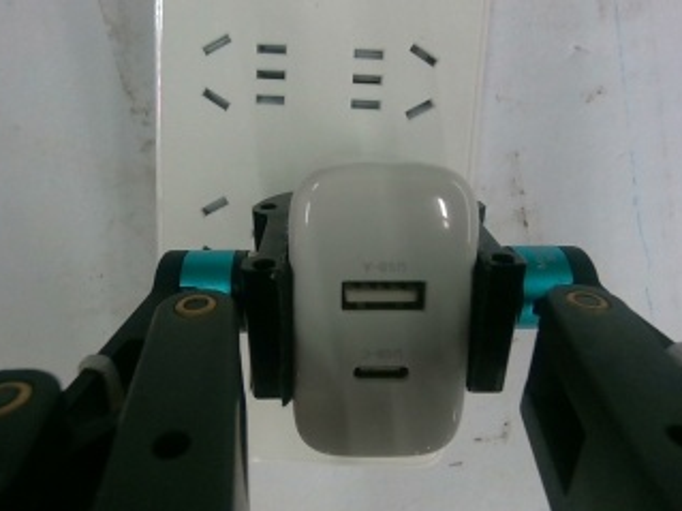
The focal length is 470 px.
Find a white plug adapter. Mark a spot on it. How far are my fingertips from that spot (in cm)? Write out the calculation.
Where the fingertips would meet: at (363, 283), depth ~ 11.2 cm
White plug adapter: at (385, 221), depth ~ 6.1 cm
Ahead = object depth - fingertip depth = 6.1 - 11.2 = -5.1 cm
Right of the fingertips ~ -0.1 cm
Down from the fingertips ~ -1.1 cm
Straight-line distance = sqrt(ahead**2 + right**2 + down**2) = sqrt((-5.1)**2 + (-0.1)**2 + (-1.1)**2) = 5.2 cm
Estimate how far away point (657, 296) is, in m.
0.16
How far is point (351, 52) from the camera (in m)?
0.12
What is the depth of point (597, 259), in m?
0.16
